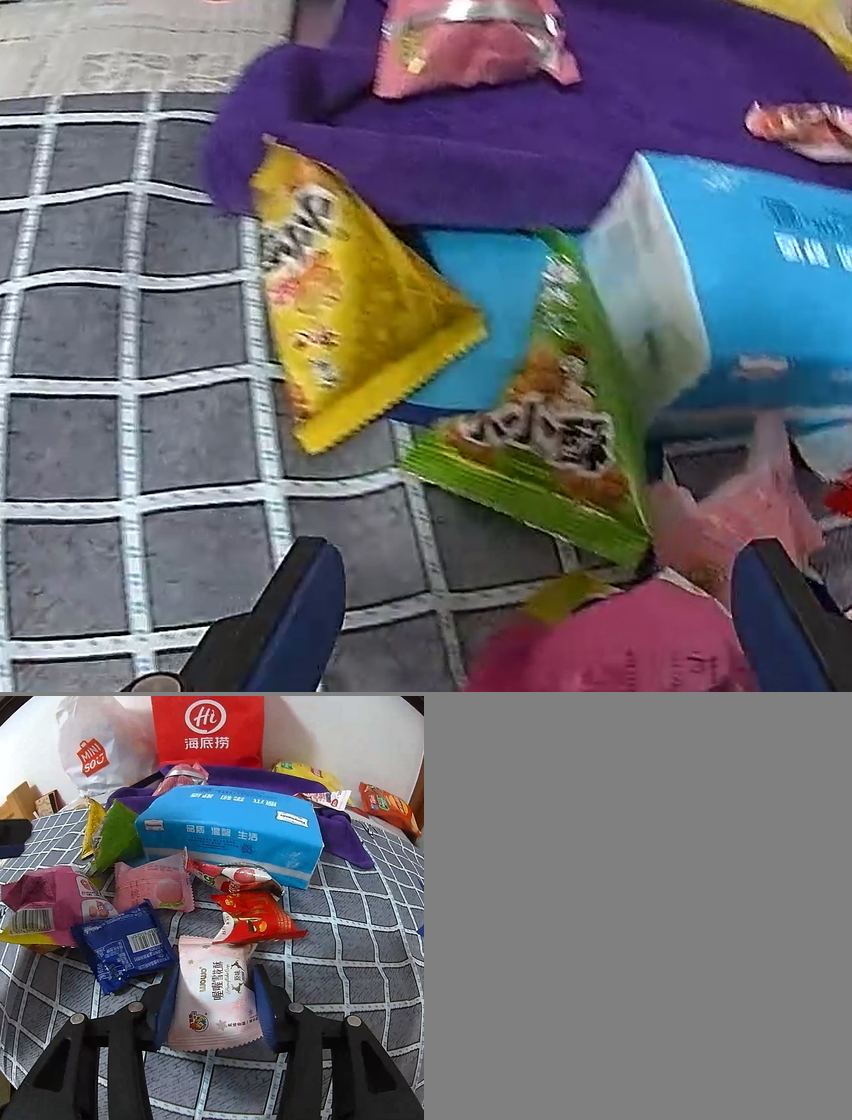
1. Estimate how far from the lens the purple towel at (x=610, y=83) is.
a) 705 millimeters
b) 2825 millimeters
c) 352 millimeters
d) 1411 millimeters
c
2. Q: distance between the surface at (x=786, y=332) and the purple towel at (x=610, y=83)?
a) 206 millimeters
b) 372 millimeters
a
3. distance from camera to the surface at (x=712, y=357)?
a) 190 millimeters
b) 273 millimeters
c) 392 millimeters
a
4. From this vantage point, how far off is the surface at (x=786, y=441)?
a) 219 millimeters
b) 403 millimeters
a
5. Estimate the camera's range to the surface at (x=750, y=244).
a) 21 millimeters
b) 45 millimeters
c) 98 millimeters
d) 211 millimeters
d
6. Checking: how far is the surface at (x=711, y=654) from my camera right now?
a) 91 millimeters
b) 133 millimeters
b
